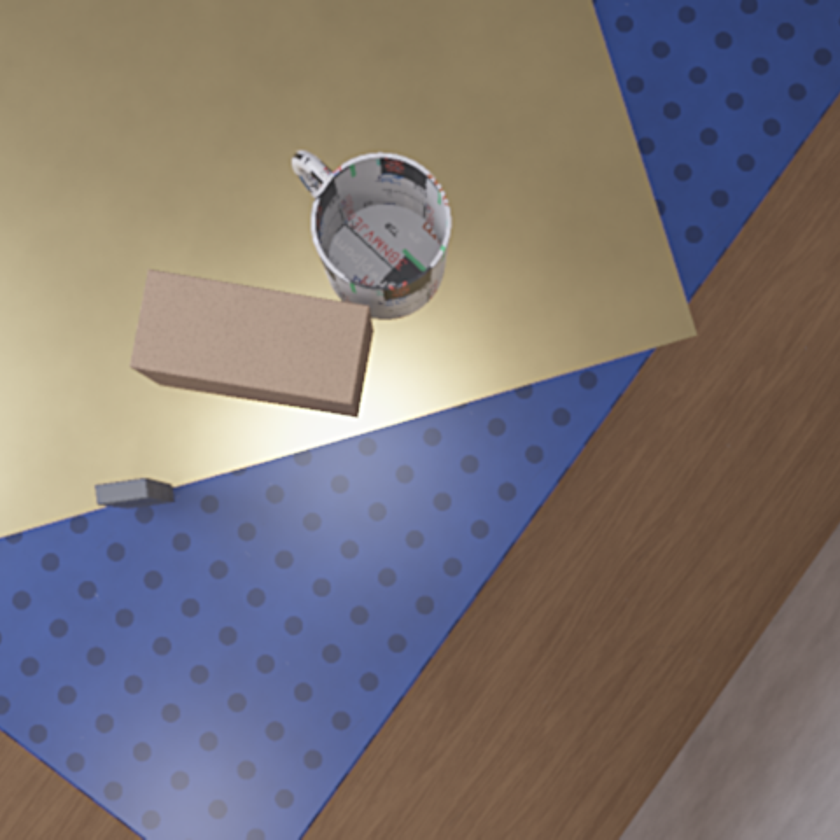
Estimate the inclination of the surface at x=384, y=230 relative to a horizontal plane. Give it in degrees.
~0 deg

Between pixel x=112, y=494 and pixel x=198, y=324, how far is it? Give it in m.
~0.108m

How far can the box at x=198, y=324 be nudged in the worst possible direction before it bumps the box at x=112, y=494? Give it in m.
~0.060m

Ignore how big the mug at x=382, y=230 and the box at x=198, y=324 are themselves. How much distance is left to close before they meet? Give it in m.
~0.007m

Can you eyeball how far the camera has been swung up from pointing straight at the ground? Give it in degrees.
~6 deg

